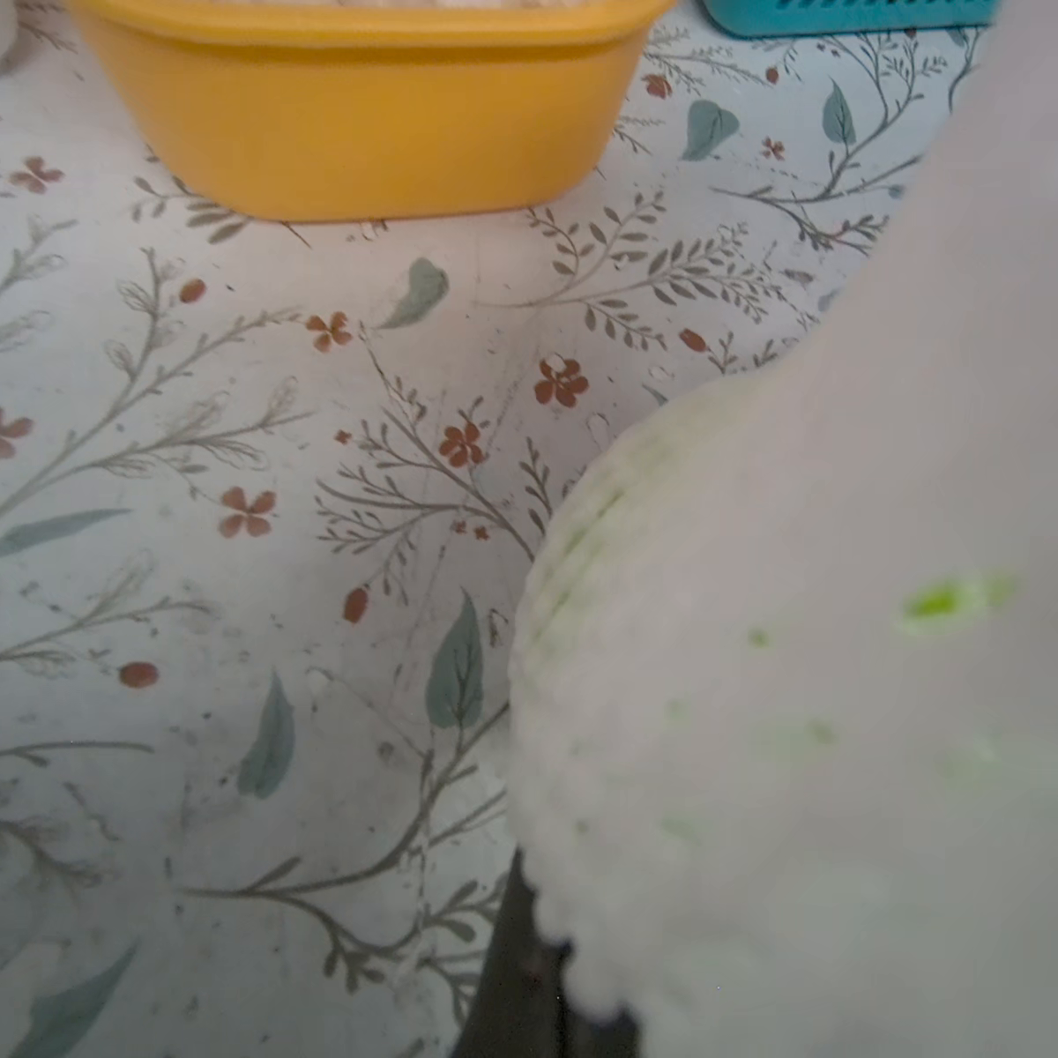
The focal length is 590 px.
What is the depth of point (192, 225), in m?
0.170
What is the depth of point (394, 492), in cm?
15.7
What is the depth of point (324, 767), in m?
0.136
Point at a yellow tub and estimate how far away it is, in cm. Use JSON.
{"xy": [309, 112], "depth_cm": 13.7}
